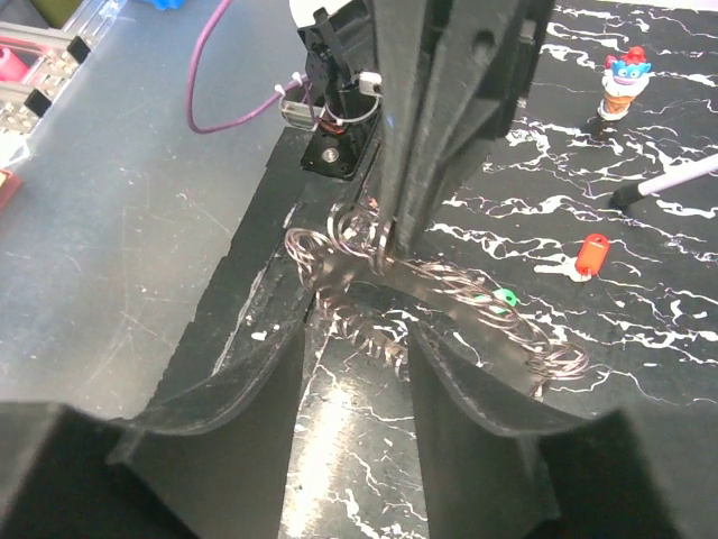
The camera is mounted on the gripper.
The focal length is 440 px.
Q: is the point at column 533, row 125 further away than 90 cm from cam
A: no
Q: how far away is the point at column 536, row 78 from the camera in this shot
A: 53.2 cm
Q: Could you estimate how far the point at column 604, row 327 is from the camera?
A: 40.9 cm
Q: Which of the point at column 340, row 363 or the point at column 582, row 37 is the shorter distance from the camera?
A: the point at column 340, row 363
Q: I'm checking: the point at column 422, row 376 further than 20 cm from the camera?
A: no
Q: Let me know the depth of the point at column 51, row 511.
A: 3.2 cm
